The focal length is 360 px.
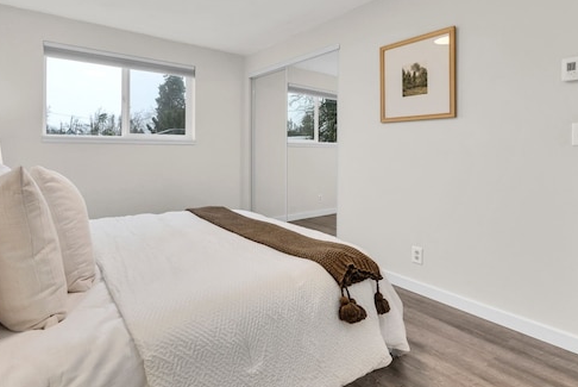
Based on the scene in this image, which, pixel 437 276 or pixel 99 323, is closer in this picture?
pixel 99 323

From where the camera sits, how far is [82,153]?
3.49 meters

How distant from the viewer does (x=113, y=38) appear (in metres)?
3.59

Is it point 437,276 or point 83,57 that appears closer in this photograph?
point 437,276

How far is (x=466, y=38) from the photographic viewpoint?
2487 mm

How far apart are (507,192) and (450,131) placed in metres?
0.55

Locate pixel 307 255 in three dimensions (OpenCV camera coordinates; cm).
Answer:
(8, 27, 160)

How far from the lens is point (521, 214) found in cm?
229

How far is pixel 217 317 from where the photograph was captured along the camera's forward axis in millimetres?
1158

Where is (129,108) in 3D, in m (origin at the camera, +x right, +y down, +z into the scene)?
(-1.74, -0.92, 3.84)

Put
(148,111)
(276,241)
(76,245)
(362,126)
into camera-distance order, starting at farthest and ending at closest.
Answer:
(148,111), (362,126), (276,241), (76,245)

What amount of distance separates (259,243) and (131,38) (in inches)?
119

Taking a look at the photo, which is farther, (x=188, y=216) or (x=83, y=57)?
(x=83, y=57)

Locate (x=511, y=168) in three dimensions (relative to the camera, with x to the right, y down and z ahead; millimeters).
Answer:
(1360, -154, 2317)

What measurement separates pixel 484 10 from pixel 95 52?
3369mm

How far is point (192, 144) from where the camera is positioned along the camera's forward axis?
4.23 metres

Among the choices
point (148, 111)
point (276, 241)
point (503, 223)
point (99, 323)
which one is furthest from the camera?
point (148, 111)

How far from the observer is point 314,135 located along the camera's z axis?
4085 millimetres

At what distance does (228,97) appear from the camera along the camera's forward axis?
14.9 ft

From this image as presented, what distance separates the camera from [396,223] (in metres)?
3.00

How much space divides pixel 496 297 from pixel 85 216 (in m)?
2.45

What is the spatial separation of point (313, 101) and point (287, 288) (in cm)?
308

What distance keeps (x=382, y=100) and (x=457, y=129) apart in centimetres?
66
